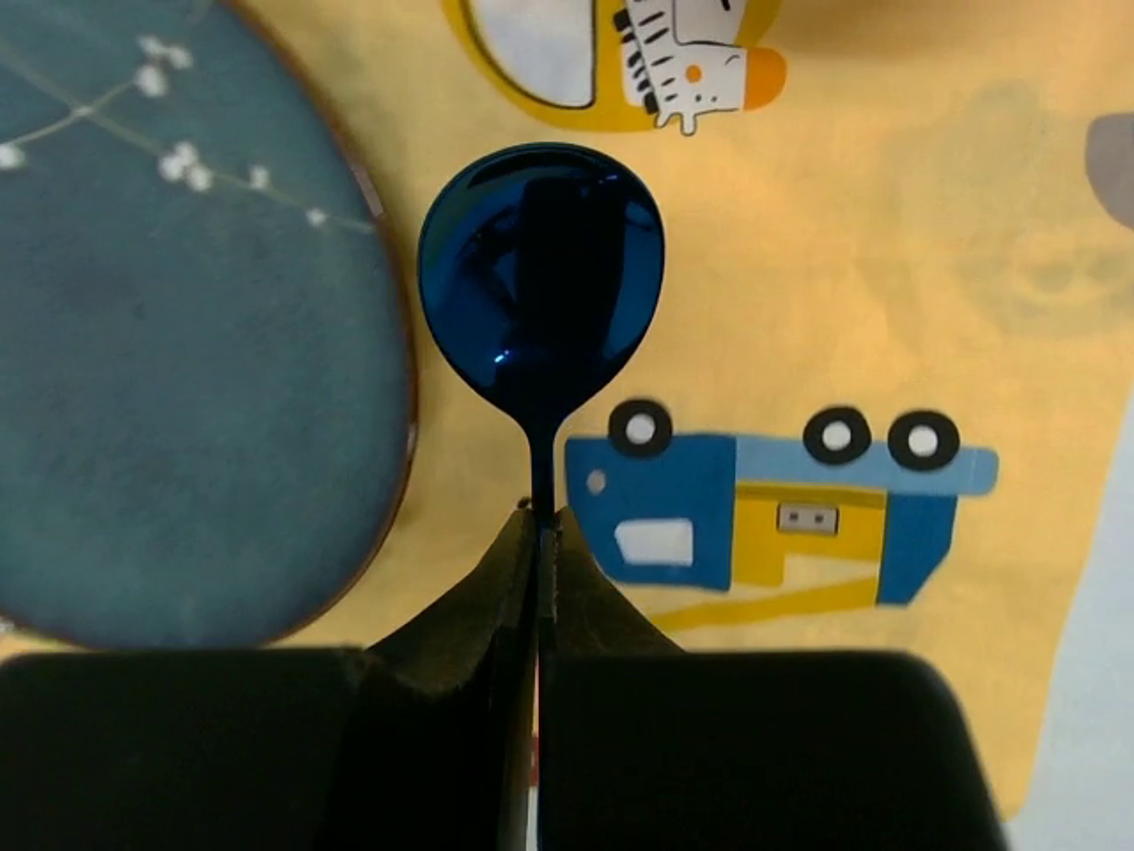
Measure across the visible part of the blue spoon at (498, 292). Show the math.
Actual span ≈ 4.0 cm
Edge pixels: (418, 249), (626, 362)
Span in the image = √((626 − 418)² + (362 − 249)²) = 237 px
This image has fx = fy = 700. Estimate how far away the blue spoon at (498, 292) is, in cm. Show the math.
Depth = focal length × actual span ÷ span in the image = 700 × 4.0 ÷ 237 = 11.8 cm
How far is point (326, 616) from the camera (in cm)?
24.2
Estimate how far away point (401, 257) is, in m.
0.189
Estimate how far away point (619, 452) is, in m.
0.201
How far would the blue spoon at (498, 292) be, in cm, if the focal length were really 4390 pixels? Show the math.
Depth = focal length × actual span ÷ span in the image = 4390 × 4.0 ÷ 237 = 74.1 cm
